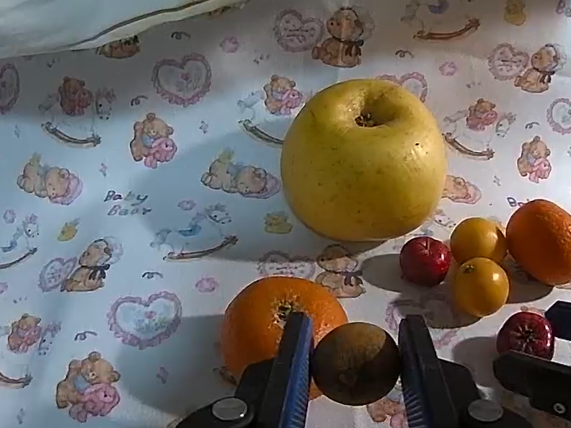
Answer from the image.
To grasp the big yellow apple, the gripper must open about 3in.
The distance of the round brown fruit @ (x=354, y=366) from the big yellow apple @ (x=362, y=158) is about 4in.
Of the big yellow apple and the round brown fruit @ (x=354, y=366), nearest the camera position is the round brown fruit.
